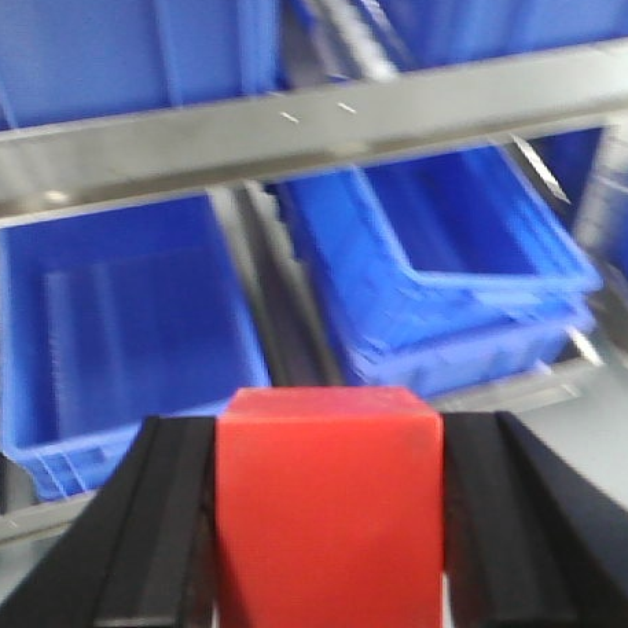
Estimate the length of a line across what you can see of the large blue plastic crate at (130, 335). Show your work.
True size ≈ 31.4 cm
Edge pixels: (0, 373), (244, 303)
Size in the image = √((244 − 0)² + (373 − 303)²) = 254 px
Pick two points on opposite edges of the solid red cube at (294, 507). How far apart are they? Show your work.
True size ≈ 3.3 cm
Edge pixels: (216, 507), (440, 507)
Size in the image = 440 − 216 = 224 px
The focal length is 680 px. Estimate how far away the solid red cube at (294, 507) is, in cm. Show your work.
Distance from the camera = focal length × true size ÷ size in the image = 680 × 3.3 ÷ 224 = 10.0 cm
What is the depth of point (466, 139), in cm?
71.6
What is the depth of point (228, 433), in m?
0.10
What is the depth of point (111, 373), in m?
1.03
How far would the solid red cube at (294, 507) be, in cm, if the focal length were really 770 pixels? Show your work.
Distance from the camera = focal length × true size ÷ size in the image = 770 × 3.3 ÷ 224 = 11.3 cm
